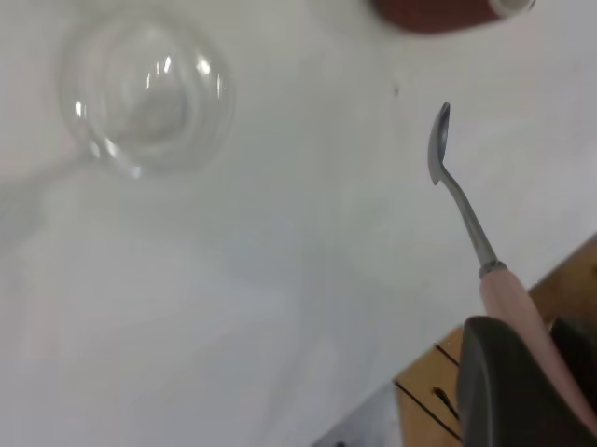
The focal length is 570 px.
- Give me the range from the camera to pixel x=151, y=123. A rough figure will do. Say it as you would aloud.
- thirty centimetres
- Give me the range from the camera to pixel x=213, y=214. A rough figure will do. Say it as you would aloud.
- thirty-four centimetres
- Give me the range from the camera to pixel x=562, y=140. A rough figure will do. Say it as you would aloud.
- sixty-four centimetres
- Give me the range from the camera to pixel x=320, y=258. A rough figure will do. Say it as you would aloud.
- forty centimetres
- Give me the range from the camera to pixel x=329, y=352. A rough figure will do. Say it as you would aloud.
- forty-three centimetres
